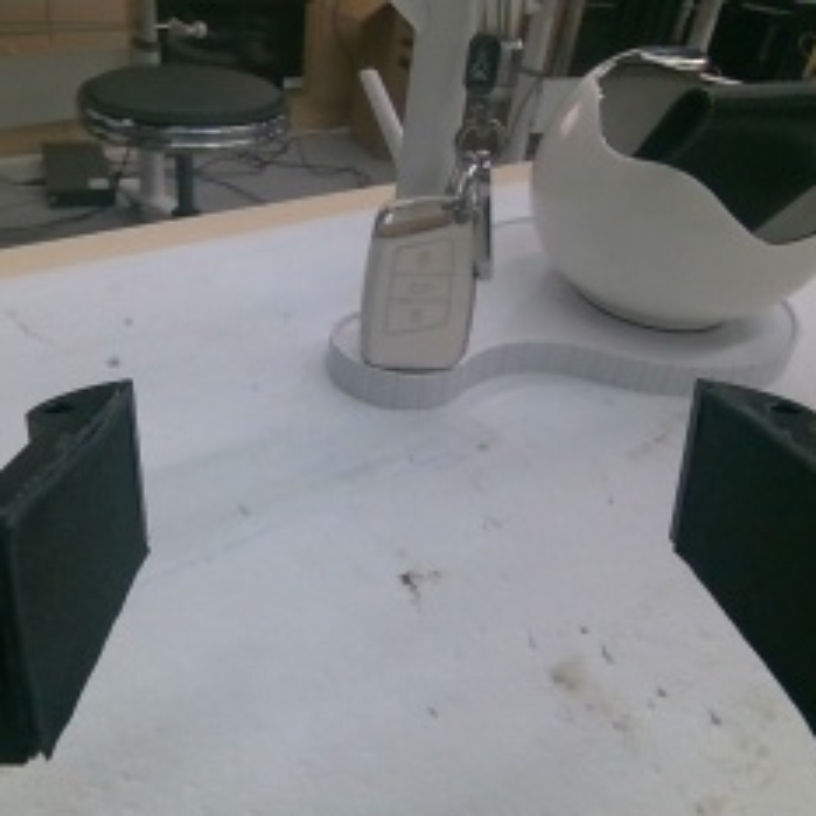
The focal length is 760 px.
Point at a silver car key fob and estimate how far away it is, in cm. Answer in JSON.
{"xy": [415, 299], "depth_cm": 28.0}
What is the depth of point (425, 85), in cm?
25.2
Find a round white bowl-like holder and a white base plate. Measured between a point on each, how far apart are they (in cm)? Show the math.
Round white bowl-like holder: pixel (653, 229), depth ~ 29.9 cm
White base plate: pixel (583, 358), depth ~ 32.6 cm
Gap in the image plane ~ 5.3 cm
Depth gap = 32.6 - 29.9 = 2.7 cm
Straight-line distance = sqrt(gap in the image plane**2 + depth gap**2) = sqrt(5.3**2 + 2.7**2) = 5.9 cm
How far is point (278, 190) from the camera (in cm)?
226.6
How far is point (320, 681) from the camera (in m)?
0.196
